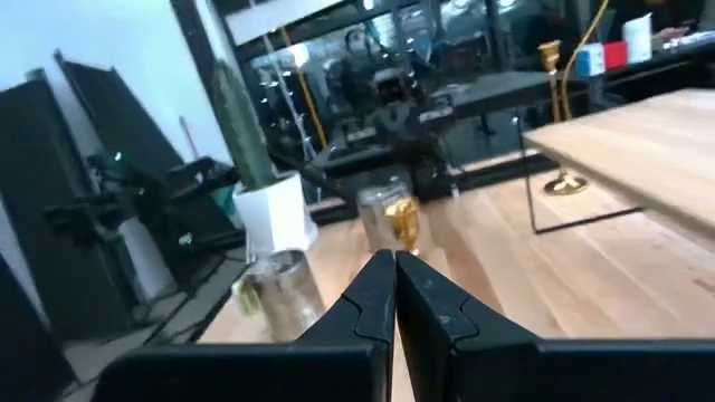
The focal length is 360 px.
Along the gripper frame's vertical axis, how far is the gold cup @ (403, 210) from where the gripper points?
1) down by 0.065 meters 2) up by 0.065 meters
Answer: 1
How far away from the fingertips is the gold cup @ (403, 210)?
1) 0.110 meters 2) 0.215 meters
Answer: 2
